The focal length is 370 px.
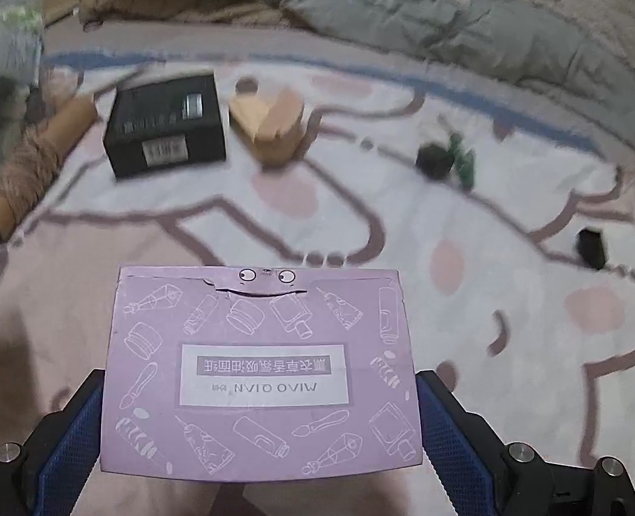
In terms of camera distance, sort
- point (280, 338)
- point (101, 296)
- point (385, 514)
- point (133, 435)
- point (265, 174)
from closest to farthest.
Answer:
point (133, 435) → point (280, 338) → point (385, 514) → point (101, 296) → point (265, 174)

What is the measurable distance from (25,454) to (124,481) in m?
0.111

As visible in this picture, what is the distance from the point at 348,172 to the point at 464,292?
0.137m

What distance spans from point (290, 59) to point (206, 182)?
27.2 cm

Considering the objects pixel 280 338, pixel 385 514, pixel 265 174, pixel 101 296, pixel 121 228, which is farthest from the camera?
pixel 265 174

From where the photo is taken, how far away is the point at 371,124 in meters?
0.338

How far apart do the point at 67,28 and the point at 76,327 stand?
2.772ft

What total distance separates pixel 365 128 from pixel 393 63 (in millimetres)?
263

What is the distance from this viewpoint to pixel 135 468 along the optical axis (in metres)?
0.082

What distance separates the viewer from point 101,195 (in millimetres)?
270

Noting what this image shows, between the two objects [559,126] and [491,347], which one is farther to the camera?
[559,126]

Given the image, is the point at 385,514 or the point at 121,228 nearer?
the point at 385,514

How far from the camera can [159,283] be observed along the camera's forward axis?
0.361 ft

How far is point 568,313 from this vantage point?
0.231m

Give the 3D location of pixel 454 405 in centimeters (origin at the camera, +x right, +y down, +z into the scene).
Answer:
(4.1, 4.1, 9.6)

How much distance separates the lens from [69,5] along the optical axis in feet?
2.208

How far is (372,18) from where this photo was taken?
1.717 ft

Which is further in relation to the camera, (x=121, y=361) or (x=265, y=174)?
(x=265, y=174)

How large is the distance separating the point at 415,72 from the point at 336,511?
1.775 ft

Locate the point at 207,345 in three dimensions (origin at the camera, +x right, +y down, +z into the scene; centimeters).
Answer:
(-3.2, 2.6, 10.4)

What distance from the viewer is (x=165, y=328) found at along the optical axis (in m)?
0.103

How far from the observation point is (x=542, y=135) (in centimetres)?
38.7

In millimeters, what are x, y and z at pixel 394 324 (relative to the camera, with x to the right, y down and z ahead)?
(25, 21, 118)
